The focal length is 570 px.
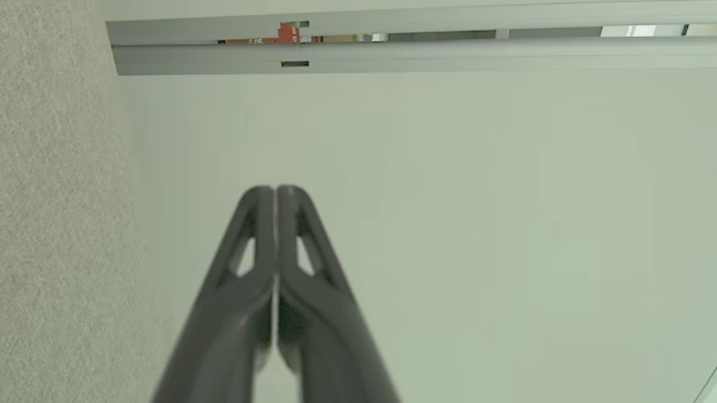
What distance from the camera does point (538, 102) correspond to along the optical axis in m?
0.73

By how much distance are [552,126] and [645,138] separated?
119mm

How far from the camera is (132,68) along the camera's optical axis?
66.8cm

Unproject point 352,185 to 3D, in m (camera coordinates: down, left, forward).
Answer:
(-0.024, 0.008, 0.791)

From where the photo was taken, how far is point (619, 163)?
786 mm

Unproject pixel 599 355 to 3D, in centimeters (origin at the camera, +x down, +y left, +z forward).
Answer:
(25.1, -39.2, 100.9)

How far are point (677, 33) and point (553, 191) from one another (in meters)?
0.23

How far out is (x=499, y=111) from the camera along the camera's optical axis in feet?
2.41

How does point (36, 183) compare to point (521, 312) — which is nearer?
point (36, 183)

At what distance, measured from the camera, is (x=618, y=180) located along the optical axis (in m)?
0.80

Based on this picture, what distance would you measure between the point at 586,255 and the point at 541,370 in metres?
0.26

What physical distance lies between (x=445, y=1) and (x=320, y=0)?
13.9 centimetres

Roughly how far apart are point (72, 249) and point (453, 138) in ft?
1.79

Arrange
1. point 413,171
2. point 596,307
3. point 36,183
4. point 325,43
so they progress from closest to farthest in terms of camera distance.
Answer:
1. point 36,183
2. point 325,43
3. point 413,171
4. point 596,307

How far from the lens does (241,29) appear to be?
0.65 m

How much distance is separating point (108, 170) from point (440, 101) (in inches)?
18.25

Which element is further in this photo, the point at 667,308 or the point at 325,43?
the point at 667,308

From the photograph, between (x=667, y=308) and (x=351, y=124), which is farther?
(x=667, y=308)

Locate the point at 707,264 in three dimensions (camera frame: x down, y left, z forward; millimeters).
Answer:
(89, -498, 898)

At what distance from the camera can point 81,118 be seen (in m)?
0.31

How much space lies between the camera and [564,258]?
0.88 m

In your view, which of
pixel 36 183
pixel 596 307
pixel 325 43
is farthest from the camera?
pixel 596 307

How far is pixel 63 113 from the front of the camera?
288 mm
